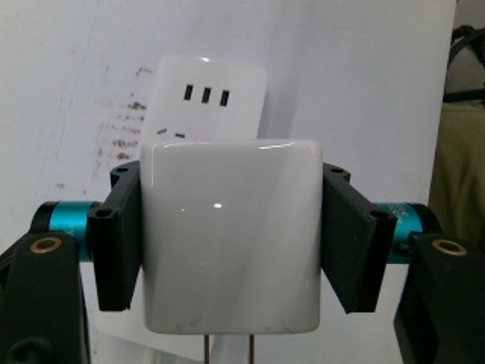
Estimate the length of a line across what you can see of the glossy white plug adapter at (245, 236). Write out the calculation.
Real span ≈ 4.0 cm
Endpoints: (144, 236), (319, 236)
Apparent span = 319 - 144 = 175 px
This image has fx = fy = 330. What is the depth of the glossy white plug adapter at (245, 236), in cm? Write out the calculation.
Distance from the camera = focal length * real span / apparent span = 330 * 4.0 / 175 = 7.5 cm
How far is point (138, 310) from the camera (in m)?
0.231
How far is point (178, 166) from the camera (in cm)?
7.4
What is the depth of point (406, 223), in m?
0.068
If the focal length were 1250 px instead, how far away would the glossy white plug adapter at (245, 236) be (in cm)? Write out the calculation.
Distance from the camera = focal length * real span / apparent span = 1250 * 4.0 / 175 = 28.6 cm
